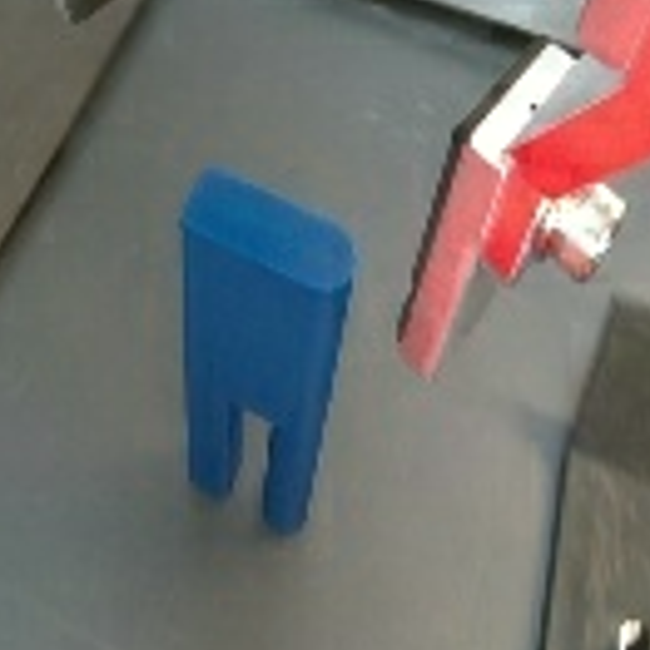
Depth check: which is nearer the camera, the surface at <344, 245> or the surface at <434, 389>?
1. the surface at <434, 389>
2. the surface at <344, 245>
2.
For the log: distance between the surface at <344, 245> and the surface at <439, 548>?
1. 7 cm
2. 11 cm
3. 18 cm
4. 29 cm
2.
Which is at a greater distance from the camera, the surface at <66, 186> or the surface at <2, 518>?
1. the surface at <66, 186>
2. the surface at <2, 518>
1.
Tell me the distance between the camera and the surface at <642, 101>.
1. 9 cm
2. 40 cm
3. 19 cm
1.
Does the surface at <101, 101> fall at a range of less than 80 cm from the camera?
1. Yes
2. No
1.
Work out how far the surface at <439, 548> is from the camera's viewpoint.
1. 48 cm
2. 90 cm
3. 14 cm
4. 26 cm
4.
